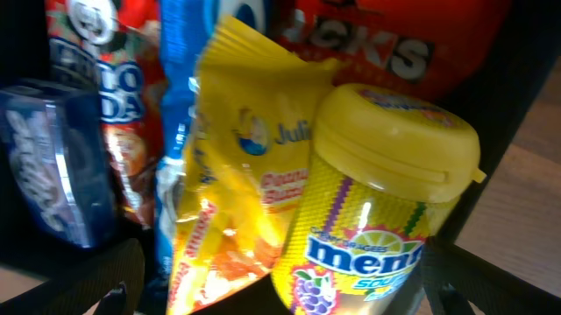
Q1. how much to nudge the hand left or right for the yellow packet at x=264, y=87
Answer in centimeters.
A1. 0.4 centimetres to the left.

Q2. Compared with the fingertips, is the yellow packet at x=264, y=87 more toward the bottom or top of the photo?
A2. Top.

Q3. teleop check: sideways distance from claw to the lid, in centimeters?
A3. 3.4 centimetres to the right.

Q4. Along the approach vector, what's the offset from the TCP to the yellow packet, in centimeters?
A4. Roughly 1.2 centimetres.

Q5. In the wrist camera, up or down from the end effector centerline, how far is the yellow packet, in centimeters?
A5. 5.5 centimetres up.

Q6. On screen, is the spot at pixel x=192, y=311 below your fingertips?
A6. Yes.

